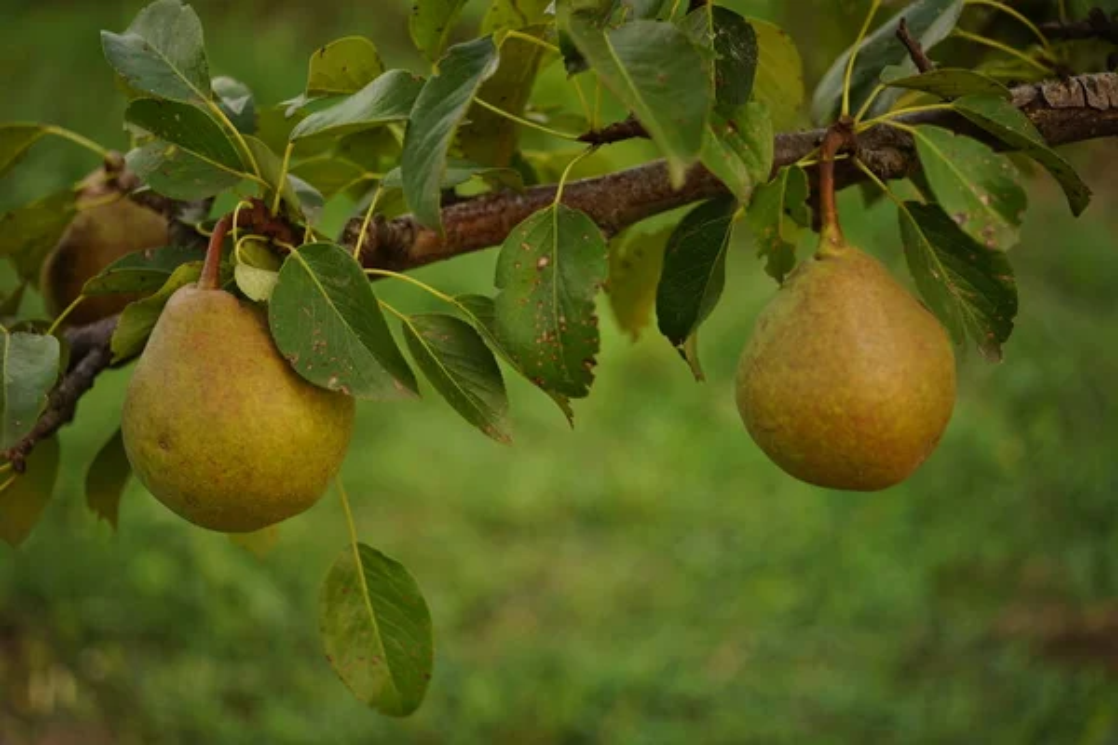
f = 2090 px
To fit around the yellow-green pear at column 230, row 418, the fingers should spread 7.7 cm.
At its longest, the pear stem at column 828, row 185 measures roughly 4.7 cm.
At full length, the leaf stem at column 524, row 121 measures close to 3.9 cm.
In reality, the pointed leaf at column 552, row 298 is 3.3 cm wide.
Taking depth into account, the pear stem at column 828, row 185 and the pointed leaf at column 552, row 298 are 10.7 cm apart.
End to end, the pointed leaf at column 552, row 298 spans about 6.0 cm.
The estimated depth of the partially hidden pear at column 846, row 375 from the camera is 69.2 cm.
